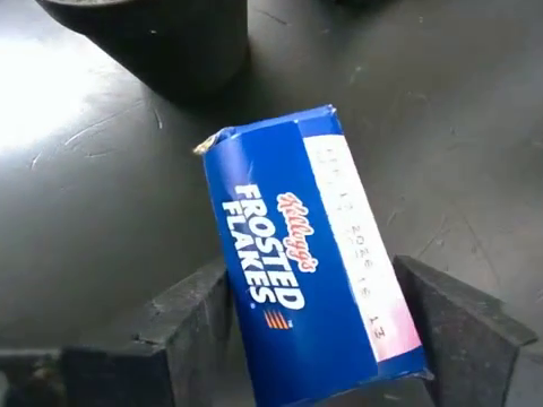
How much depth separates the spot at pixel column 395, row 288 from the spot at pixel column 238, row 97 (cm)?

roughly 16.2 cm

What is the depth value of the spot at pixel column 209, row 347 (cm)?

roughly 8.1 cm

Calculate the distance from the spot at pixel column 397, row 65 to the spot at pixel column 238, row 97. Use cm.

roughly 10.7 cm

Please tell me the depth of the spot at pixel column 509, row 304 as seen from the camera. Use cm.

roughly 18.9 cm

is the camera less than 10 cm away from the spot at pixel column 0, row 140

nope

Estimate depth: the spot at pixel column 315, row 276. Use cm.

roughly 8.2 cm

